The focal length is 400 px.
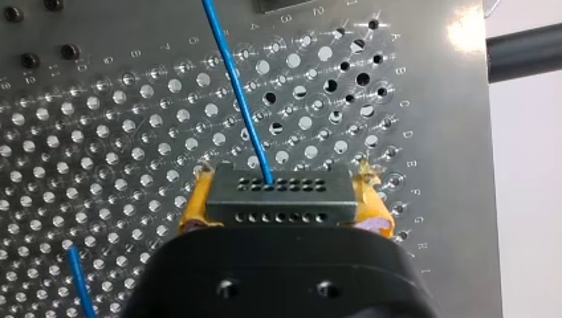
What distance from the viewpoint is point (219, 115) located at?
0.266m

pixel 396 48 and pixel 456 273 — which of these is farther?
pixel 456 273

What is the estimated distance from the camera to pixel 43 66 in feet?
0.887

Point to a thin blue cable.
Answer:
(236, 93)

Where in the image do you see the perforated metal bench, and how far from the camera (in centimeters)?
(100, 119), 27.7 centimeters

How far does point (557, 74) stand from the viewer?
0.264m

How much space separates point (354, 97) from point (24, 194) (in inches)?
10.03

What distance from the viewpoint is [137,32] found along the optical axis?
256 millimetres

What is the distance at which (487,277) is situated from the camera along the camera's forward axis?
0.277m

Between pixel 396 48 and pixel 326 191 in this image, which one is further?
pixel 396 48

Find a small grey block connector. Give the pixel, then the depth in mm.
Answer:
(279, 195), 117 mm

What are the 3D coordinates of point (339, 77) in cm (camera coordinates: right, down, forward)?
(3.8, -5.4, 24.9)

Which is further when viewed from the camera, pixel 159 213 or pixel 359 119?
pixel 159 213

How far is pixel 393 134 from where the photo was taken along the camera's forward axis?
0.839 feet

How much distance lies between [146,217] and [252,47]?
0.149 m

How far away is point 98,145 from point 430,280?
0.254m

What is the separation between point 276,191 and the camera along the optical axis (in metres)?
0.118

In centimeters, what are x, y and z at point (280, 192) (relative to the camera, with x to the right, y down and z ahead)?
(0.0, 0.9, 11.7)

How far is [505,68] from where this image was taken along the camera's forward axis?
0.862ft

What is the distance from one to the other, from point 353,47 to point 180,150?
134mm
